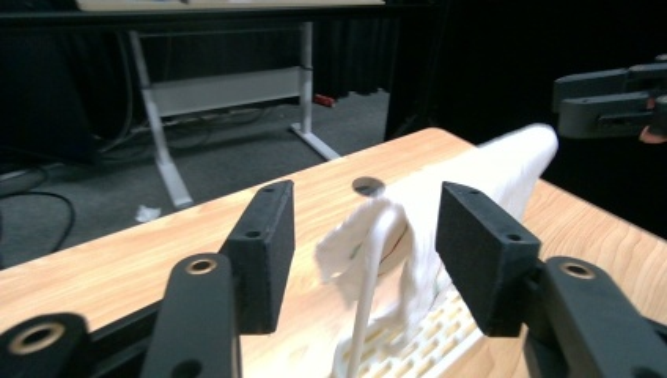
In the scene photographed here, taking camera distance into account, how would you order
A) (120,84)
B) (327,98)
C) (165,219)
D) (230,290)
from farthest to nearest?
(327,98), (120,84), (165,219), (230,290)

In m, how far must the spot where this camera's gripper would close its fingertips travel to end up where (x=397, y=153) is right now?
0.477

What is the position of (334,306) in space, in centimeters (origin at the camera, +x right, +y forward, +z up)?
(0.0, 33.1, -11.3)

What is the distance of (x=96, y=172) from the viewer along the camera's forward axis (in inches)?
61.15

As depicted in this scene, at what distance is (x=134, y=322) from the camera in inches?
2.53

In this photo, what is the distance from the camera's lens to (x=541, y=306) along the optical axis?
6.6 cm

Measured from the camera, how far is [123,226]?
128.9cm

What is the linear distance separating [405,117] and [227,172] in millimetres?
902

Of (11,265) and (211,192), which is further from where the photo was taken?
(211,192)

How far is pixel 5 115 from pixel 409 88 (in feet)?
5.475

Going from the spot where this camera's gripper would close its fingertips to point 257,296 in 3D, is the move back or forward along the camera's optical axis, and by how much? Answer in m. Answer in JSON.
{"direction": "back", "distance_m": 0.038}

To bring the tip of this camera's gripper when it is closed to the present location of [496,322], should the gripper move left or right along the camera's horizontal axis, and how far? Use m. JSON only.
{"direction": "right", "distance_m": 0.027}

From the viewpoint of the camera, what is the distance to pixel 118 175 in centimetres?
154.2

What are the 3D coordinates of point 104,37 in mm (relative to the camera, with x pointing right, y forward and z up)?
(-1035, 1527, 688)

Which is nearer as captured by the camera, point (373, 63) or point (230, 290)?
point (230, 290)

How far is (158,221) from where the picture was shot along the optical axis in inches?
16.17

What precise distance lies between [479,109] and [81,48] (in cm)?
176.1

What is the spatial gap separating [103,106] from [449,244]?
1.996 m

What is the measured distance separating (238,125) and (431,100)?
1.118 metres

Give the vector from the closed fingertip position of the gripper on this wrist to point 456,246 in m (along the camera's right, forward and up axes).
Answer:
(0.024, -0.021, -0.008)

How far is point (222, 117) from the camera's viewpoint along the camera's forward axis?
2.096 m

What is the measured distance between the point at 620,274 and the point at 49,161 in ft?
6.692

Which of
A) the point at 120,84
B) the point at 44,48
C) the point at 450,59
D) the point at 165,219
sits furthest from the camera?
the point at 120,84

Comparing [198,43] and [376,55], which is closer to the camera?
[198,43]

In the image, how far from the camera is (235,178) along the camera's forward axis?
159.3cm

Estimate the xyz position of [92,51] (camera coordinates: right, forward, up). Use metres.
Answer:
(-1.094, 1.530, 0.625)

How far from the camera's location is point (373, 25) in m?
2.334
